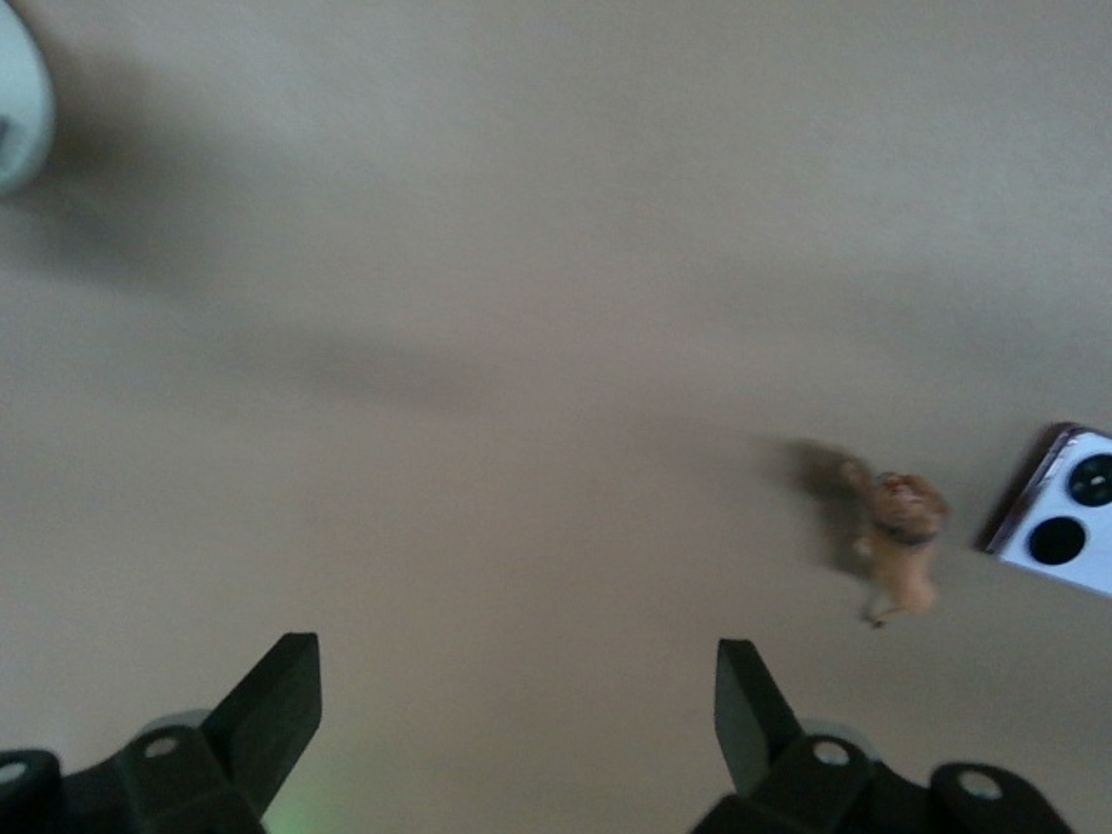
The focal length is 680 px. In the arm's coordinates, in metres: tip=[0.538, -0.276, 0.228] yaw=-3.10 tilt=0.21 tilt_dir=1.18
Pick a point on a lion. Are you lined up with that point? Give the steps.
Lion: at (902, 544)
Spot straight below the gripper: (579, 418)
Gap right in the picture ≈ 0.163 m
Gap up in the picture ≈ -0.048 m
Picture right, in the arm's axes = (cos(yaw), sin(yaw)) = (cos(-3.10), sin(-3.10)) = (-0.999, -0.042)
Picture up, in the arm's axes = (-sin(yaw), cos(yaw)) = (0.042, -0.999)
Move = gap right × picture right + gap up × picture up = 0.163 × (-0.999, -0.042) + (-0.048) × (0.042, -0.999) = (-0.165, 0.041) m
Goal = tip + move = (0.538, -0.276) + (-0.165, 0.041) = (0.373, -0.235) m
Distance to move = √((-0.165)² + 0.041²) = 0.170 m
Lined up (within 0.02 m)? 0.170 ≥ 0.02, so no
